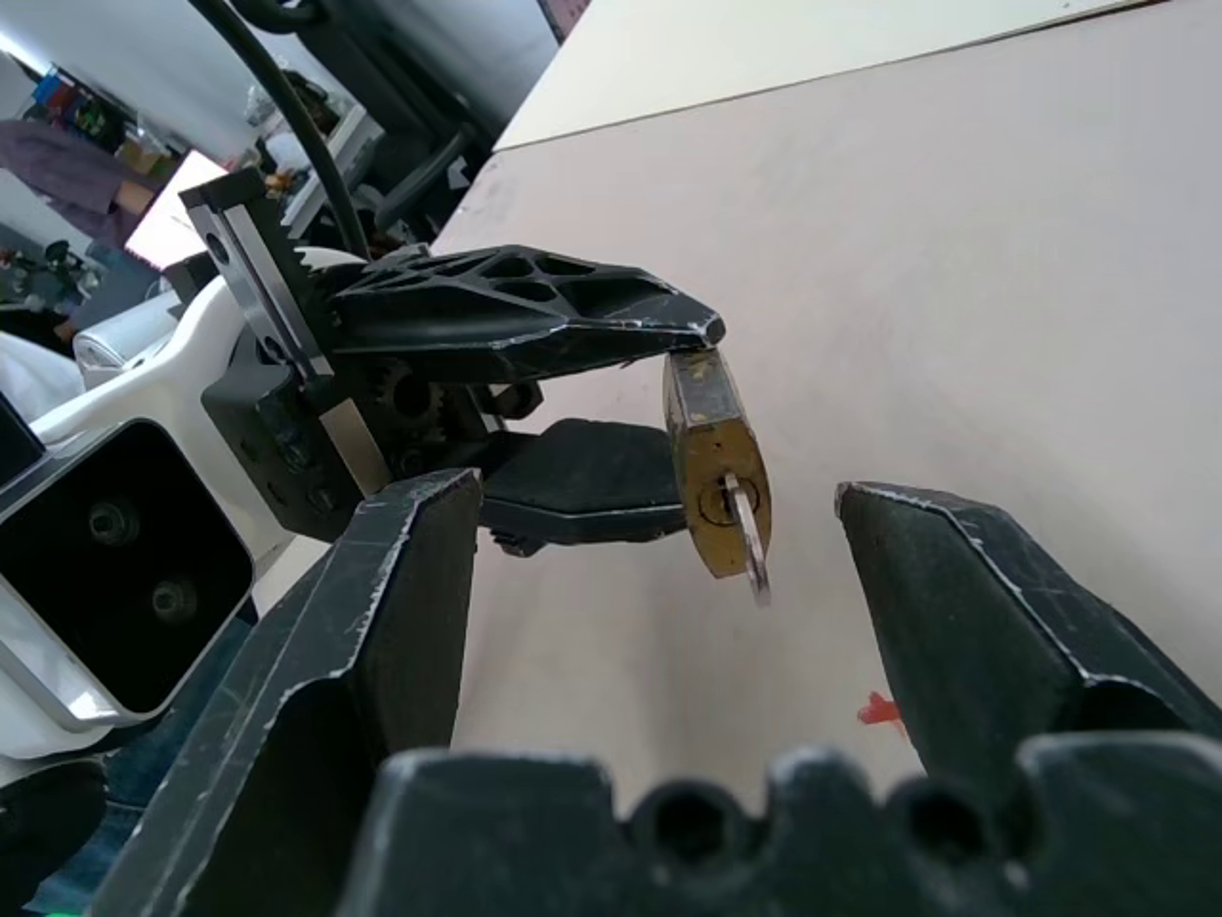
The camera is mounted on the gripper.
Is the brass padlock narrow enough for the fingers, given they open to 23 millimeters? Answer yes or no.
yes
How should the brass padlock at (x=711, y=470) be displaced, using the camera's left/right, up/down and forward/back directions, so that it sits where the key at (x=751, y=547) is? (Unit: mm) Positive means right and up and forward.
+4, -9, -3
